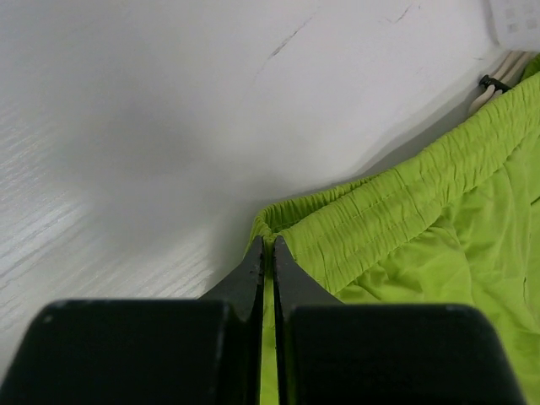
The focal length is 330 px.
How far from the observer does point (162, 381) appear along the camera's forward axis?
3.0 cm

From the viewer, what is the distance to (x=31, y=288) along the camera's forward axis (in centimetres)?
14.3

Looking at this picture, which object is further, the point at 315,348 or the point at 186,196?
the point at 186,196

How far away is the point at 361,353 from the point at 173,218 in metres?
0.147

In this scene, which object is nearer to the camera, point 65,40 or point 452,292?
point 65,40

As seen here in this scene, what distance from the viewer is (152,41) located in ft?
0.492

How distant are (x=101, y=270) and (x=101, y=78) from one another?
3.43 inches

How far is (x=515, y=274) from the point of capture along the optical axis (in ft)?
0.839

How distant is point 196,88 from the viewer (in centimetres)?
16.1

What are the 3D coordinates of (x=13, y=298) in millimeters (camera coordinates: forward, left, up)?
(141, 112, -40)

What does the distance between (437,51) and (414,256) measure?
14.6 cm

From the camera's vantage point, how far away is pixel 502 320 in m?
0.282

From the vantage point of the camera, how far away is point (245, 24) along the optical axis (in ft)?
0.549

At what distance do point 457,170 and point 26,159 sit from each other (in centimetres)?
24.7

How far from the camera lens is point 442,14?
228 mm

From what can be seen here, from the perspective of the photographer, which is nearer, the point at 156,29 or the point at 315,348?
the point at 315,348

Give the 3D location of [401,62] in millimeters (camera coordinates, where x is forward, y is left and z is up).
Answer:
(216, -85, 94)
